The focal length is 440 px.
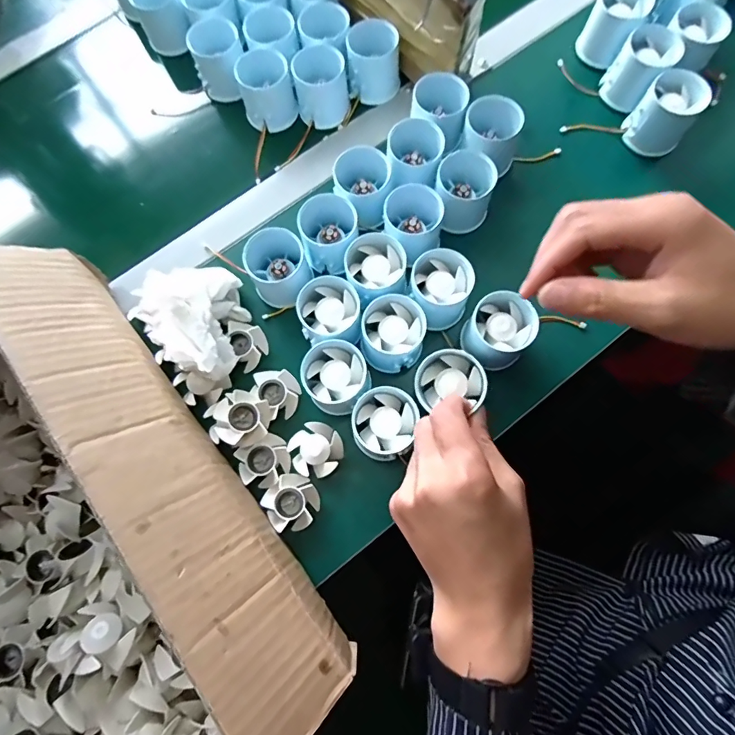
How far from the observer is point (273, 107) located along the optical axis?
0.455m

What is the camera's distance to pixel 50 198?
72.6 cm

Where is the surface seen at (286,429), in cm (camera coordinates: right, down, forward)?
(-7.0, 5.4, 38.5)

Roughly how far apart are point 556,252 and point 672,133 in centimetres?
29.7

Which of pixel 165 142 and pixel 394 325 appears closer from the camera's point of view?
pixel 394 325

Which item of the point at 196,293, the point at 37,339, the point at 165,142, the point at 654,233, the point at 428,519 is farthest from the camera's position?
the point at 165,142

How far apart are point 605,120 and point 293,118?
328 mm

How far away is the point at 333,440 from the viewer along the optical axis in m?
0.369

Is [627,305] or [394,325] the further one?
[394,325]

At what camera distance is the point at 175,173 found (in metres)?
0.841

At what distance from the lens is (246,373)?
399 millimetres

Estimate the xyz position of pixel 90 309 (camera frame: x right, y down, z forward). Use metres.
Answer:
(-0.215, -0.045, 0.345)

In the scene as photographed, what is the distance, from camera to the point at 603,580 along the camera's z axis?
18.04 inches

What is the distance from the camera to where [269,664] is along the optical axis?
259 mm

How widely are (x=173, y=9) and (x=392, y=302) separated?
42.0cm

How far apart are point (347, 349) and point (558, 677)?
364 millimetres

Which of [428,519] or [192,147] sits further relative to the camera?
[192,147]

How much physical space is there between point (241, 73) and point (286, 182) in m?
0.113

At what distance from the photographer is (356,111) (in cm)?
48.5

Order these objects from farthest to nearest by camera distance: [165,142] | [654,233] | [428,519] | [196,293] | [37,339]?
[165,142] > [196,293] > [37,339] > [428,519] > [654,233]

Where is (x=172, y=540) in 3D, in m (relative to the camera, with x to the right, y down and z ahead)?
(-0.118, 0.104, 0.268)

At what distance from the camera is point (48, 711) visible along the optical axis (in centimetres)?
30.0

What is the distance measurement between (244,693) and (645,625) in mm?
364
